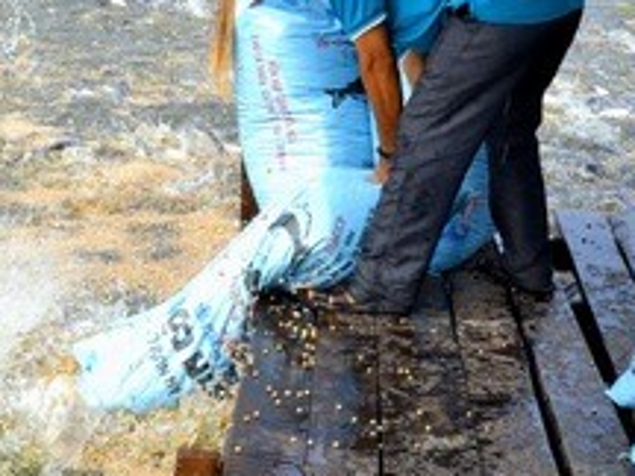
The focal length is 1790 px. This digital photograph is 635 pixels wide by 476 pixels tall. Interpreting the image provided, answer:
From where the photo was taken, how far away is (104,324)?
249 inches

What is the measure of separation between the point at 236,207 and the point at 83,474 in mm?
2738

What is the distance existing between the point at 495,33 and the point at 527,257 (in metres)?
0.68

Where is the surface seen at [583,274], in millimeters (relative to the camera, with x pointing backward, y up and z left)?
(-5078, -104, -755)

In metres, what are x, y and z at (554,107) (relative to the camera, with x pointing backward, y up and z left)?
(-10.21, 0.75, -1.35)

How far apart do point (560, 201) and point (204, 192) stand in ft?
5.45

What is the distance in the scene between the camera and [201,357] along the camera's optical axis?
180 inches

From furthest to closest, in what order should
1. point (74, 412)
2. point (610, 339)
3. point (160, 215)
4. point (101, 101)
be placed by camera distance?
point (101, 101), point (160, 215), point (74, 412), point (610, 339)

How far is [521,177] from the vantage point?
491 centimetres

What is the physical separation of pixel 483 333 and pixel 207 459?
3.03 feet

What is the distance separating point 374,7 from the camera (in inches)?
177

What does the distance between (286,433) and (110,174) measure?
465 cm

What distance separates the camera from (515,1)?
457cm

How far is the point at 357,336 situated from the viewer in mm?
4443

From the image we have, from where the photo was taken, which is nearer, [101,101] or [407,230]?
[407,230]

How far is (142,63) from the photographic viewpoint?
10.9 m

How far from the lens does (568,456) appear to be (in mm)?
3732

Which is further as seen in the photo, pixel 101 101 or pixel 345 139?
pixel 101 101

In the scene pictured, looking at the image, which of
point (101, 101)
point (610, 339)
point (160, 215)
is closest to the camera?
point (610, 339)

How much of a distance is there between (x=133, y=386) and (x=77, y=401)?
0.83m

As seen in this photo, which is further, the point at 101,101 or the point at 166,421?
the point at 101,101

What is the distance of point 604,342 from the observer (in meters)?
4.52

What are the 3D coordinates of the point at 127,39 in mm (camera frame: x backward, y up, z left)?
(-11572, 1289, 1232)
